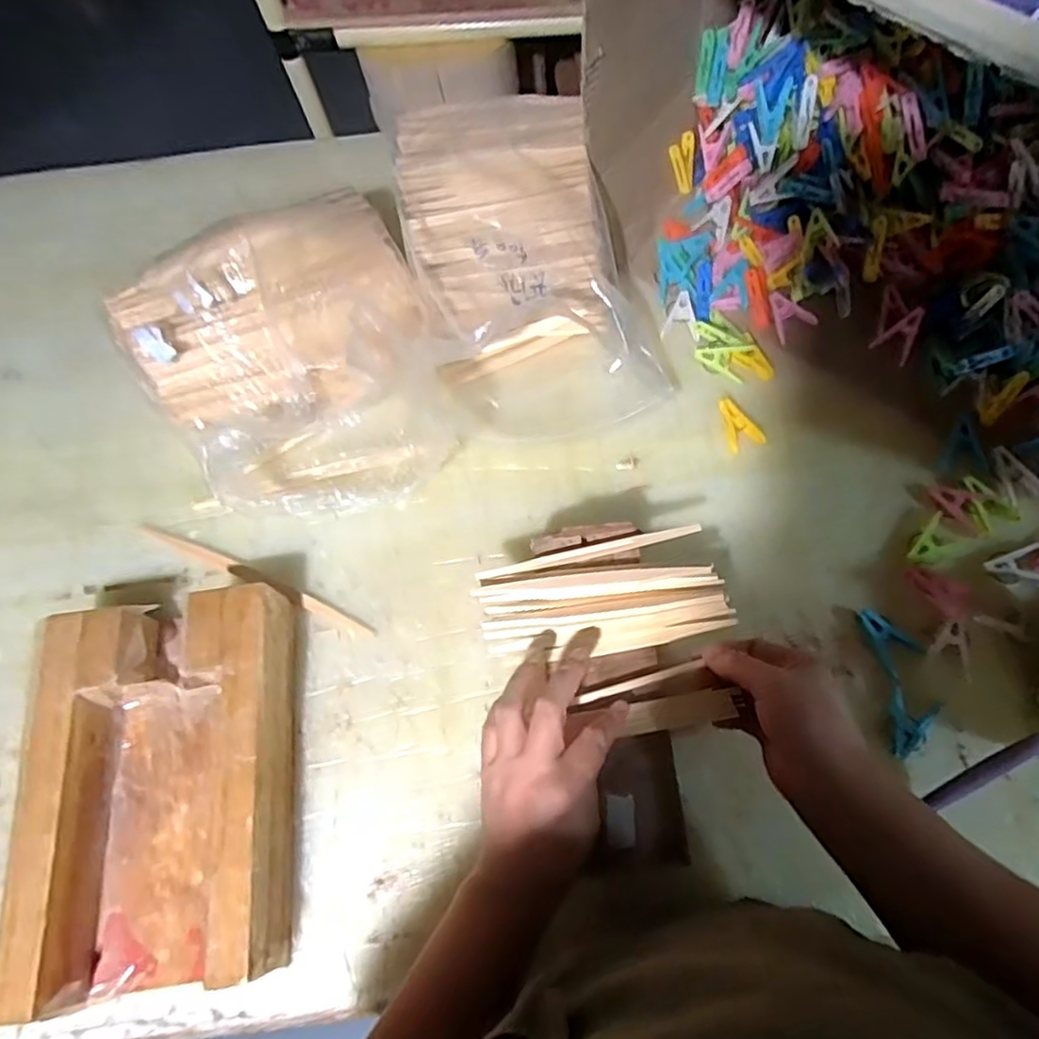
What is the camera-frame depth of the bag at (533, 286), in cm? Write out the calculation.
Edge pixels: (471, 102), (582, 435)
Real span across the view ≈ 32.6 cm
Span in pixels = √((582 - 471)² + (435 - 102)²) = 351 px
Focal length ≈ 670 px
Depth = focal length · real span / span in pixels = 670 · 32.6 / 351 = 62.2 cm
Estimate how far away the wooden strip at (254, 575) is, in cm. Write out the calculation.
Edge pixels: (142, 524), (373, 634)
Real span across the view ≈ 21.7 cm
Span in pixels = √((373 - 142)² + (634 - 524)²) = 256 px
Depth = focal length · real span / span in pixels = 670 · 21.7 / 256 = 56.8 cm
